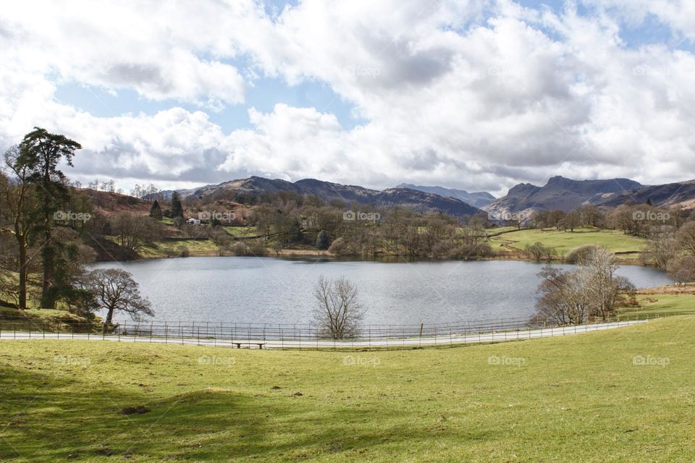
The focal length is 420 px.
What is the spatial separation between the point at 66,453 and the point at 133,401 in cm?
535

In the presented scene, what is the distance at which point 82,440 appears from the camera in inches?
474

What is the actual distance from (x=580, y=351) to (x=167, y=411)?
87.9 feet

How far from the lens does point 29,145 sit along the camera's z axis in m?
40.7

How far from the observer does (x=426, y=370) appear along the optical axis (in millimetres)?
25344

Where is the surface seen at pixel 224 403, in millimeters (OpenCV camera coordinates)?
(-4564, 6358, 15695)

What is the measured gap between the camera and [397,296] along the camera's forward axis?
76.2 meters

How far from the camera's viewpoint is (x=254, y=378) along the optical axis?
2216 cm

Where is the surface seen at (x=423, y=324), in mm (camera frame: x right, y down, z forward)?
(10183, 12403, 56594)

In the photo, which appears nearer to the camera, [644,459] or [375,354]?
[644,459]

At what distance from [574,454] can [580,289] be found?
54.7 metres

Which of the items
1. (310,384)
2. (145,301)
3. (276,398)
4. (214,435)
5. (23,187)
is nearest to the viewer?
(214,435)

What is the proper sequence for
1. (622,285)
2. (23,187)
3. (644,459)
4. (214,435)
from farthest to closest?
(622,285) → (23,187) → (214,435) → (644,459)

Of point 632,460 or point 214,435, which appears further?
point 214,435

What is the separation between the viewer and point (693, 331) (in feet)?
103

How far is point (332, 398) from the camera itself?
57.1ft

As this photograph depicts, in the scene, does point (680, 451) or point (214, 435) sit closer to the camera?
point (680, 451)

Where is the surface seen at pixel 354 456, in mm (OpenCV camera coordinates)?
(175, 5732, 10789)

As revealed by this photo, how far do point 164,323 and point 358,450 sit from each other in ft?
175

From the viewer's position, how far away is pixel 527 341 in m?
37.3

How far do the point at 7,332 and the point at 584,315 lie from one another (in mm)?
66388

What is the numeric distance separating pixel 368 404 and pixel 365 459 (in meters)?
5.71

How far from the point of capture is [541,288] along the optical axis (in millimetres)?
64562
